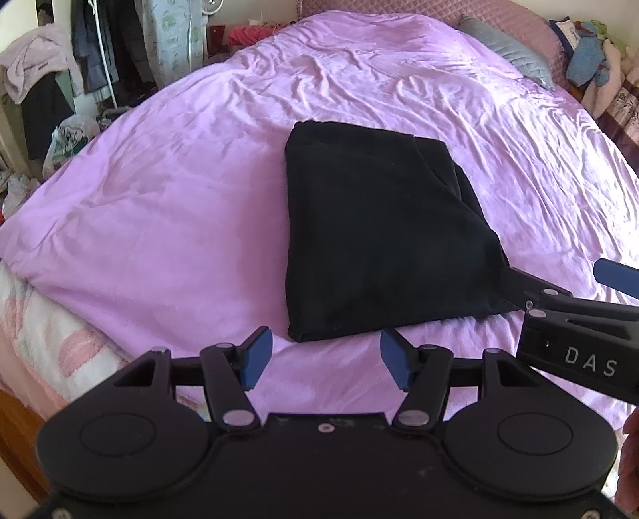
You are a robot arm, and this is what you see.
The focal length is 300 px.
What's the camera depth reading for the point at (343, 222)?

Approximately 316 mm

Which is farther out, the point at (150, 206) or the point at (337, 8)?

The point at (337, 8)

Give an estimate of the distance between the point at (300, 402) and the point at (322, 22).

Approximately 1667 mm

